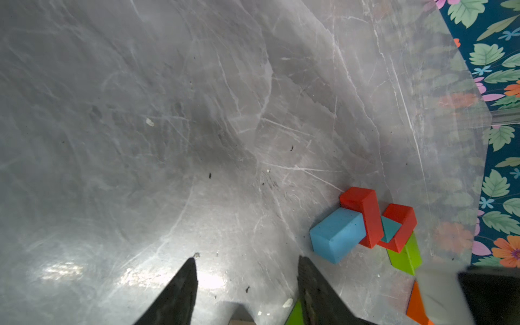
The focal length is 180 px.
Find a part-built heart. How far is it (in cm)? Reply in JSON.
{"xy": [372, 225], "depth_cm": 21.2}
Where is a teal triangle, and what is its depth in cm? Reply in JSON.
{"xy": [390, 229], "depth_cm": 23.0}
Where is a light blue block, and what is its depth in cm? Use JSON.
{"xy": [336, 234], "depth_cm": 18.6}
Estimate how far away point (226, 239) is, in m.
0.159
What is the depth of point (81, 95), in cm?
11.3
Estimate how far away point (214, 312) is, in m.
0.155
